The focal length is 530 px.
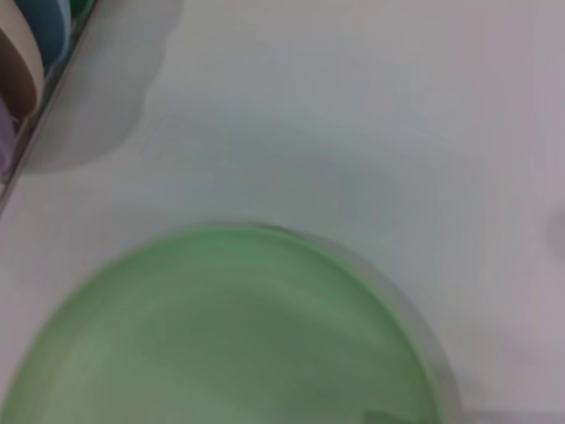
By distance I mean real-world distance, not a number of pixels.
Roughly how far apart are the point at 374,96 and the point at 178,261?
139 mm

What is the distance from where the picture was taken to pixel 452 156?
0.273 metres

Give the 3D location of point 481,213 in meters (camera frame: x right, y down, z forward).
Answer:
(0.094, 0.000, 0.261)

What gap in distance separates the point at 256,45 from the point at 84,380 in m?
0.210

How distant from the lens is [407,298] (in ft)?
0.838

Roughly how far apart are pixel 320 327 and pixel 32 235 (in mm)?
178

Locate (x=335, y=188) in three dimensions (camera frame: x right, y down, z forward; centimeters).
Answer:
(2.5, -1.3, 28.1)

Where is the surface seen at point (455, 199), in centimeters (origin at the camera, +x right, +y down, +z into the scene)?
(8.2, -0.7, 26.6)

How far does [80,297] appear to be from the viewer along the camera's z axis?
288 mm

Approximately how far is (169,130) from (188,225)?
6.2cm

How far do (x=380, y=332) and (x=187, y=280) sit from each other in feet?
0.334

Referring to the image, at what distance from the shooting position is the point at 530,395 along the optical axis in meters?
0.230

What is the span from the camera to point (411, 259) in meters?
0.261

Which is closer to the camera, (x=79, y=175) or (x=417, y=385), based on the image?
(x=417, y=385)

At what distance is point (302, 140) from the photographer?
0.295 m

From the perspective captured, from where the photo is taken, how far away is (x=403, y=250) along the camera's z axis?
263mm

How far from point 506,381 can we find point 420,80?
0.158m

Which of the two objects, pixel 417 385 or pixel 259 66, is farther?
pixel 259 66

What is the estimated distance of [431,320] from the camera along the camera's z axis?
0.820ft

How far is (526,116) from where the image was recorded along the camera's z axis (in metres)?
0.272
